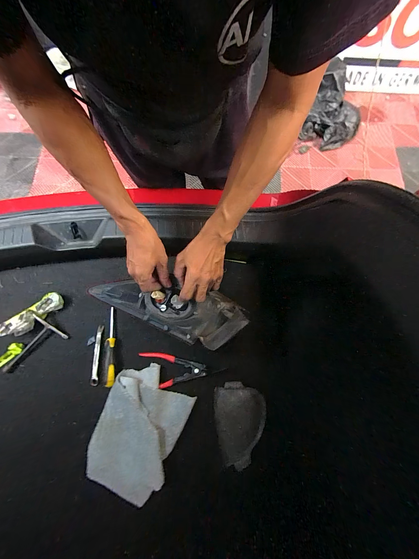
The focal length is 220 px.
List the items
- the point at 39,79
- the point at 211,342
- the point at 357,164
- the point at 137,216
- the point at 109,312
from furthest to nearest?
the point at 357,164 → the point at 109,312 → the point at 211,342 → the point at 137,216 → the point at 39,79

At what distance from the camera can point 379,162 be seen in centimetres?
145.0

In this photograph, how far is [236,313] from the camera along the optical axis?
18.40 inches

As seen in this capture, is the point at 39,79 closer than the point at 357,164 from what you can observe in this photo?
Yes

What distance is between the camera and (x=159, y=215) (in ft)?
1.808

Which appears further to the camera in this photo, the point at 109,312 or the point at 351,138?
the point at 351,138

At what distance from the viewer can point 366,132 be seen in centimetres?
145.7

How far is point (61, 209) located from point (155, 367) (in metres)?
0.486

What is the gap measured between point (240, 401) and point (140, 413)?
0.232 meters

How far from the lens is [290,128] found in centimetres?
30.7

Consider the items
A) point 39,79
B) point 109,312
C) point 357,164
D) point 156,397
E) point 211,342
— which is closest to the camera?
point 39,79

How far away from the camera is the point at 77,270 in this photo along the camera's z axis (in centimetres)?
60.9

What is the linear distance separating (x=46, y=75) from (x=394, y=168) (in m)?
1.904

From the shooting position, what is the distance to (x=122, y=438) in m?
0.480

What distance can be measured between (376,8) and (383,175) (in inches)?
63.09

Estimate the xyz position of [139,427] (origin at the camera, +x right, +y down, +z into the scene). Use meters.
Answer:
(-0.157, 0.333, 0.485)

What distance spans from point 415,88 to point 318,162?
947 mm

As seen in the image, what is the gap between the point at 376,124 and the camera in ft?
4.882

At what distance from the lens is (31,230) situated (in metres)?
0.545

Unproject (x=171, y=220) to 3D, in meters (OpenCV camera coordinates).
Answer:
(-0.099, -0.151, 0.557)

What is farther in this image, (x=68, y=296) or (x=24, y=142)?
(x=24, y=142)

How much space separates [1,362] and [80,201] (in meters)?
0.674

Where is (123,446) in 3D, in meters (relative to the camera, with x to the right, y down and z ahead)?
(-0.191, 0.368, 0.475)
